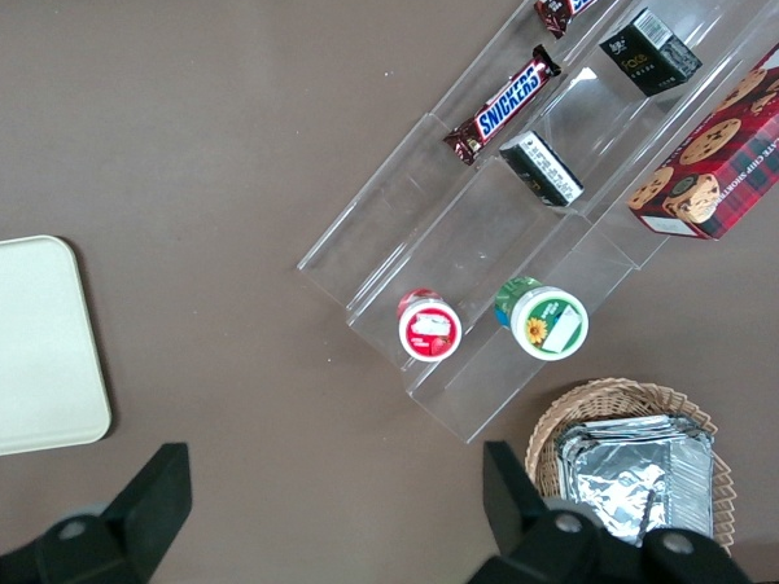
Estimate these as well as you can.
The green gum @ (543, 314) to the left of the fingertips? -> no
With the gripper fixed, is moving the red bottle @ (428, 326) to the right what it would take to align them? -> no
